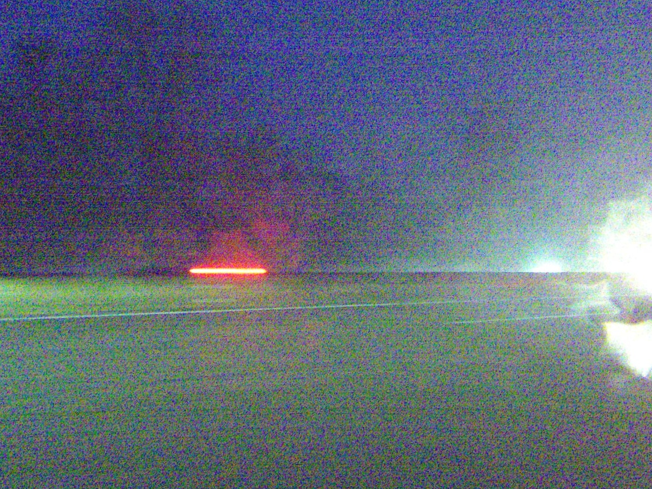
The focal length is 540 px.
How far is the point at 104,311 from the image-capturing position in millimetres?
12262

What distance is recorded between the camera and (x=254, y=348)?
8025 mm

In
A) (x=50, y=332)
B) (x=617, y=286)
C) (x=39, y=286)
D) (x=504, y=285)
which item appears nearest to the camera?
(x=50, y=332)

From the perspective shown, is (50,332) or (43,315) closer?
(50,332)

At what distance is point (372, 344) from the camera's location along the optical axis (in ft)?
27.9

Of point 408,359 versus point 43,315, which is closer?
point 408,359

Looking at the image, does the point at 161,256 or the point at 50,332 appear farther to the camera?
the point at 161,256

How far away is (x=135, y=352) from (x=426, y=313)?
6.67 meters

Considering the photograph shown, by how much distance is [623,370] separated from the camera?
22.4 feet

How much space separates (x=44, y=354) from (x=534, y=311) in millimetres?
10607

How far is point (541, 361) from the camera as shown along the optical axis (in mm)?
7301

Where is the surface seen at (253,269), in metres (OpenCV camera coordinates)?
(-2.36, 0.80, 17.84)

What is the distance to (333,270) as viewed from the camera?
19.2m

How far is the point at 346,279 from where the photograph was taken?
1608 centimetres

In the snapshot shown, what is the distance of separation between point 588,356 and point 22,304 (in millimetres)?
11268

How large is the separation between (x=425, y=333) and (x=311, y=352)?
2.69 meters

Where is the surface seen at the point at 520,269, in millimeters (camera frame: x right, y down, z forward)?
(7201, 885, 19742)

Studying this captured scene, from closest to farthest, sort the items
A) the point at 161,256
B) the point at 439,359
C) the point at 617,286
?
the point at 439,359, the point at 617,286, the point at 161,256

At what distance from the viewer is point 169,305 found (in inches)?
526

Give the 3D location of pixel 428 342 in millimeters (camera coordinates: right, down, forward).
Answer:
(1652, 1517, 8660)

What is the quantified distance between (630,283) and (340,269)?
12.9 meters

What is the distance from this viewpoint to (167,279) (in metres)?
13.7

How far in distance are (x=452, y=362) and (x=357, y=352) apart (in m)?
1.40
